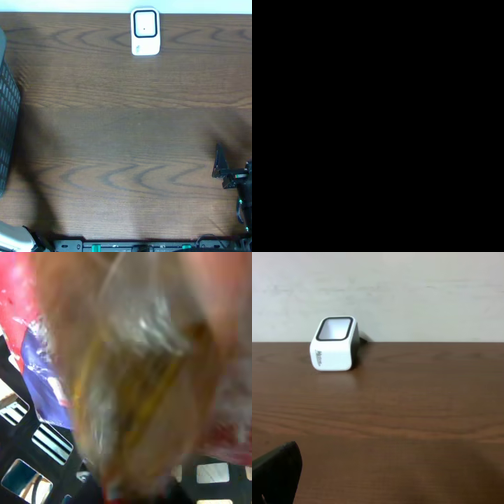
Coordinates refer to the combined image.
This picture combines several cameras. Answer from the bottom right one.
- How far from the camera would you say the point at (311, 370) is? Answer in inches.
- Looks like 20.6 in.
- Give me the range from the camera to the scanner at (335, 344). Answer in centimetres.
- Its depth is about 47.8 cm.
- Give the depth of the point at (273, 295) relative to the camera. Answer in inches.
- Roughly 24.7 in.
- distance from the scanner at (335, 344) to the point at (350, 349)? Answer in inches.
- Somewhere around 1.2 in.
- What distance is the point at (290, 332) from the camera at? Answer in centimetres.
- Around 67.6 cm.
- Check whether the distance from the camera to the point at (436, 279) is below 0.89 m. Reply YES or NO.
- YES.
